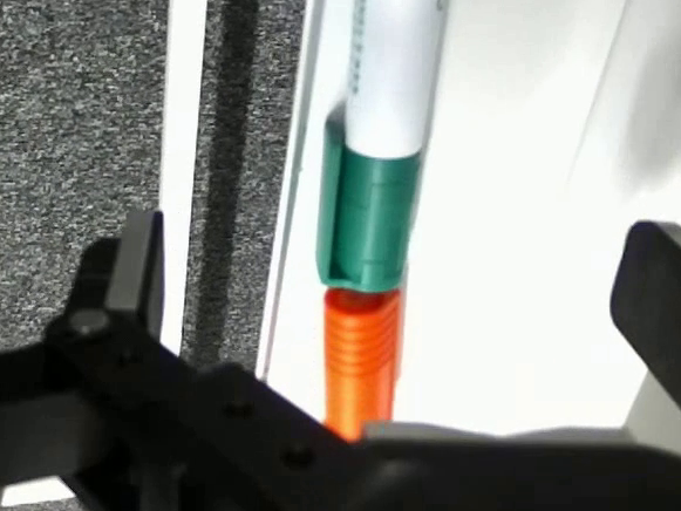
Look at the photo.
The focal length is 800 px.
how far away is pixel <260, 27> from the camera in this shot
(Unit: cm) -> about 84.7 cm
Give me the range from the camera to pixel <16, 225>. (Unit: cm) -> about 85.8 cm
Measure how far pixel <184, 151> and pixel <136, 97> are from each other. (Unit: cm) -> about 19.4 cm
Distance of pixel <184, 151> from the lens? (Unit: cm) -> about 67.9 cm
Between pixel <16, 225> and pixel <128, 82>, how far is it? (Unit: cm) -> about 20.8 cm
